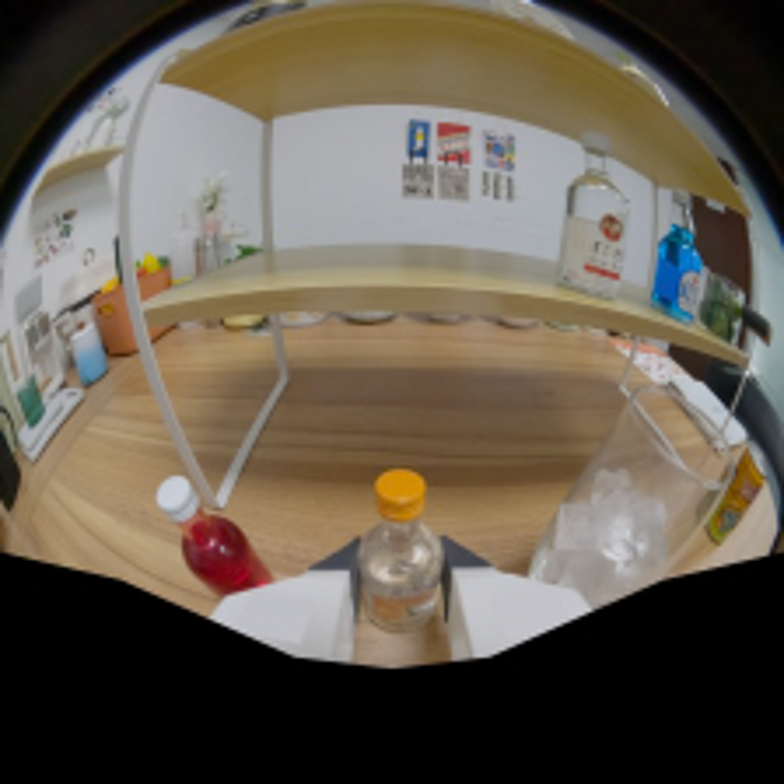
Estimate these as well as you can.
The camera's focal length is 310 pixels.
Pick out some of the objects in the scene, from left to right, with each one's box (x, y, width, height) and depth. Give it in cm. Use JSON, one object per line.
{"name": "wooden shelf", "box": [144, 245, 605, 123], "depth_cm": 12.4}
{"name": "red liquid bottle", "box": [158, 476, 115, 119], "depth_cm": 10.5}
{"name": "white flower", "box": [200, 172, 28, 42], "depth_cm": 91.1}
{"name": "ice cube", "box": [528, 546, 39, 38], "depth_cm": 11.2}
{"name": "ice cube", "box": [553, 504, 45, 46], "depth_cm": 9.9}
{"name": "clear glass liquor bottle", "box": [556, 133, 74, 165], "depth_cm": 11.0}
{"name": "ice cube", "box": [556, 550, 67, 59], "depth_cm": 8.8}
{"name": "ice cube", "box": [592, 469, 42, 35], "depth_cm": 8.6}
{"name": "ice cube", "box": [592, 490, 42, 70], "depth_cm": 8.1}
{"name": "ice cube", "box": [602, 518, 35, 46], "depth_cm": 7.6}

